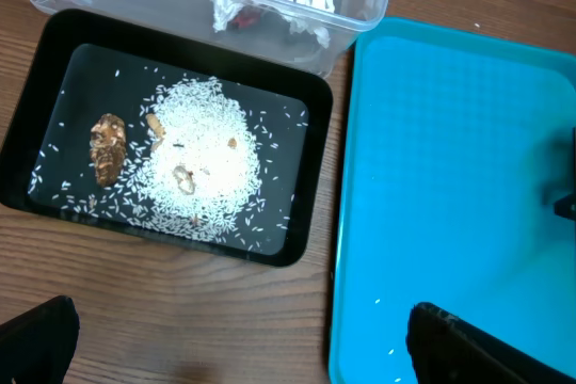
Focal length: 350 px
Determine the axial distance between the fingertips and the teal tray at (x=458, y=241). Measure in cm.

Counting only the direction the gripper points, the teal tray at (x=458, y=241) is ahead of the jaw tips by 23.6 cm.

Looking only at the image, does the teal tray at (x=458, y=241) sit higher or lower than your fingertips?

In the image, the teal tray at (x=458, y=241) appears higher than the fingertips.

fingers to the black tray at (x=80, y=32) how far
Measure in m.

The distance separating the black tray at (x=80, y=32) from the fingertips is 0.336 m.

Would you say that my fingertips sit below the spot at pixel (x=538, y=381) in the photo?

No.

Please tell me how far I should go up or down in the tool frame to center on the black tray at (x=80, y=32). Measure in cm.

The up/down move of the end effector in its own frame that lines it up with the black tray at (x=80, y=32) is 6.5 cm up.

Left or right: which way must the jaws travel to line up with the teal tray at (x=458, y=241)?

From the hand's current position, the teal tray at (x=458, y=241) is to the right.

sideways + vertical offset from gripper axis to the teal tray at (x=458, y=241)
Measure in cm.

In the gripper frame, pointing the fingers straight at the teal tray at (x=458, y=241) calls for a shift of 22.7 cm right and 13.5 cm down.

